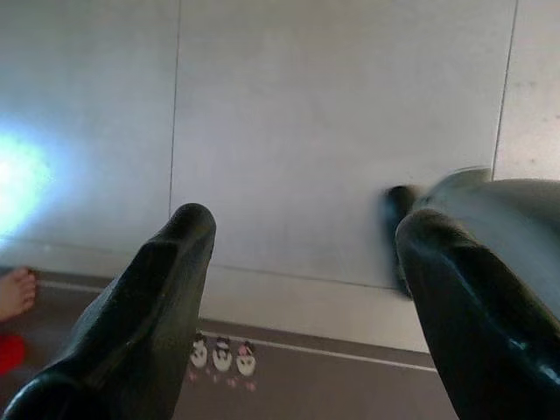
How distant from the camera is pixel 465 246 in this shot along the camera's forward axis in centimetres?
7.6

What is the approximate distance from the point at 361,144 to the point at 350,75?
11.4 centimetres

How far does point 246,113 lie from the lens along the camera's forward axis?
0.614 meters

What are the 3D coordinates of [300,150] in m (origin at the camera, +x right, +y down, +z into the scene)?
(0.028, -0.097, 0.609)

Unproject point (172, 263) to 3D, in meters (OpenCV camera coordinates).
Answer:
(-0.021, 0.011, 0.069)

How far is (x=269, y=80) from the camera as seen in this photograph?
23.86 inches

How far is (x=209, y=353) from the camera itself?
65.2cm

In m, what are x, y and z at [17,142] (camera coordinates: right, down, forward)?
(-0.519, -0.128, 0.692)

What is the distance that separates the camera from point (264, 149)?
617 millimetres

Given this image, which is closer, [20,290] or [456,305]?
[456,305]

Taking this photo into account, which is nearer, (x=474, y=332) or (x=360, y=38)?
(x=474, y=332)

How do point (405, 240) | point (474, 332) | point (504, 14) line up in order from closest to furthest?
point (474, 332)
point (405, 240)
point (504, 14)

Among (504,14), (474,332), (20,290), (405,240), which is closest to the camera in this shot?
(474,332)

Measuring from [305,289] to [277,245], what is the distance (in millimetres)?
93

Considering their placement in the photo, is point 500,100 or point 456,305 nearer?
point 456,305

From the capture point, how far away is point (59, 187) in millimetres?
687

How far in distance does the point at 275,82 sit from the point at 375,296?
40.5cm

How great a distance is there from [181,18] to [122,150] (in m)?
0.254

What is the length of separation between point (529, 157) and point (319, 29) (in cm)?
39.4

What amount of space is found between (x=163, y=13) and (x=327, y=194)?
1.399 ft

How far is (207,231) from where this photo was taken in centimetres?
9.9

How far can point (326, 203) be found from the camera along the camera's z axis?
0.616 m

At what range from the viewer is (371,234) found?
0.611 metres
